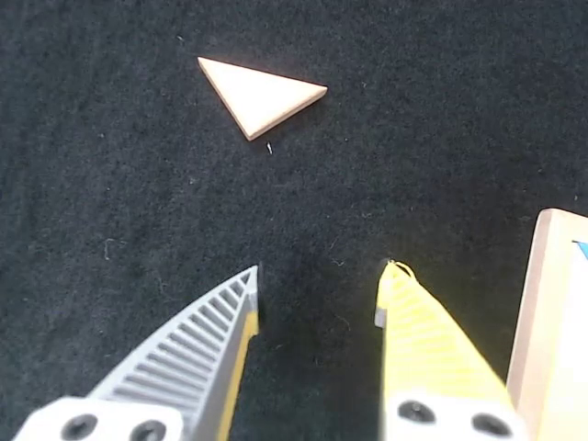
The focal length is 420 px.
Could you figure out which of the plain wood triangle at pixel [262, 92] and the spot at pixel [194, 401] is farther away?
plain wood triangle at pixel [262, 92]
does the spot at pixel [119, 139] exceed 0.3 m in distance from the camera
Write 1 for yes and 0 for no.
0
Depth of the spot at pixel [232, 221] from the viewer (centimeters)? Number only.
15.8
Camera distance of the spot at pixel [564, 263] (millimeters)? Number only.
158
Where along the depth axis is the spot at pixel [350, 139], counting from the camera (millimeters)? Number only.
164
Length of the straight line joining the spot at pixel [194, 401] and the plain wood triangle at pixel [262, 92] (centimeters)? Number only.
11.1
